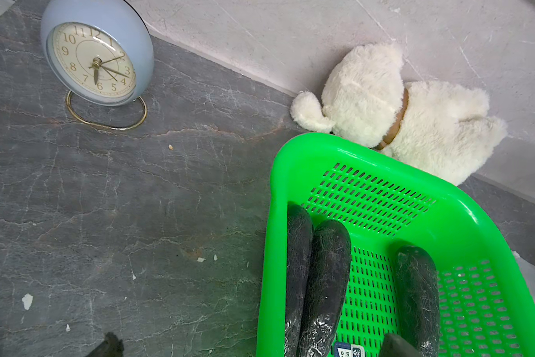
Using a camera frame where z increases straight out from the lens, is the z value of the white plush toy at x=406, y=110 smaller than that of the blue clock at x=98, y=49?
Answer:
no
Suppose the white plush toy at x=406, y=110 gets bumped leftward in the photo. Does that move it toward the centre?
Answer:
yes
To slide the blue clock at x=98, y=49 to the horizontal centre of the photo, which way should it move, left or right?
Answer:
right
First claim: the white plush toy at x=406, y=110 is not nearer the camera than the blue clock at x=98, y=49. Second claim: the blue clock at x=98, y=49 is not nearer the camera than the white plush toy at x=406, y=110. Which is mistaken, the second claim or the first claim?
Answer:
the second claim
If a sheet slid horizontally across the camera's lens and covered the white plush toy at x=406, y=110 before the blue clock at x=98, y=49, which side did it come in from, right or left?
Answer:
right
